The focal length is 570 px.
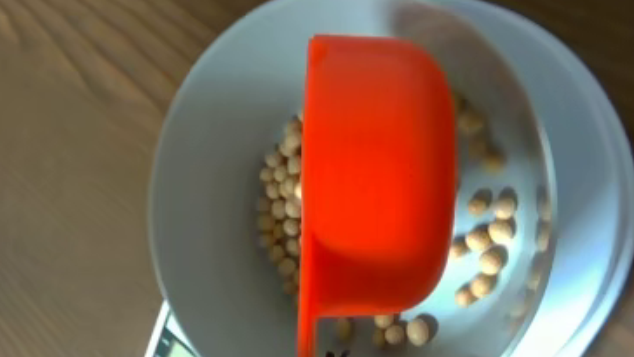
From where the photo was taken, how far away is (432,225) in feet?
0.334

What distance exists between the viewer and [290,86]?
191 mm

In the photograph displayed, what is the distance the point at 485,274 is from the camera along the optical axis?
0.554 ft

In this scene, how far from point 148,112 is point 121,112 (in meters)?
0.021

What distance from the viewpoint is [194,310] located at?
175 mm

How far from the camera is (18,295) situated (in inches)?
13.37

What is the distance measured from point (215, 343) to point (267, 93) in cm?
8.3

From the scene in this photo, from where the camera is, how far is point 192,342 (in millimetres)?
167

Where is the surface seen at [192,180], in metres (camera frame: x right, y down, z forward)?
(-0.042, 0.001, 0.188)

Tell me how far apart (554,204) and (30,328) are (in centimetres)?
32.0

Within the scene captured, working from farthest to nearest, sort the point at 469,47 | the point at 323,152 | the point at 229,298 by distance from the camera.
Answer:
the point at 229,298 → the point at 469,47 → the point at 323,152

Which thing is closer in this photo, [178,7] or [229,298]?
[229,298]

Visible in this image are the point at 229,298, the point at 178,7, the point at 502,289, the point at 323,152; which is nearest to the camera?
the point at 323,152

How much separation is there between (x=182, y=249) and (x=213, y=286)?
0.053 ft

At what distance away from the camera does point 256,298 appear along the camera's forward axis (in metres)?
0.193

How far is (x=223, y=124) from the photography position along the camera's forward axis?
190mm

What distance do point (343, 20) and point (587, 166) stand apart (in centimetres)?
8.1

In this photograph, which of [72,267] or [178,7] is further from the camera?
[72,267]

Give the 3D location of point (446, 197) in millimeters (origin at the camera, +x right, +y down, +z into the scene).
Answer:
(24, 4, 105)

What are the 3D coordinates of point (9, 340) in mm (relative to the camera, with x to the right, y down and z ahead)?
(-194, 102, 342)

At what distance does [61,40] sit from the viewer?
13.10 inches

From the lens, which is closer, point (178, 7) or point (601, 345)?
point (601, 345)

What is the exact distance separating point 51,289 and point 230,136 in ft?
0.658
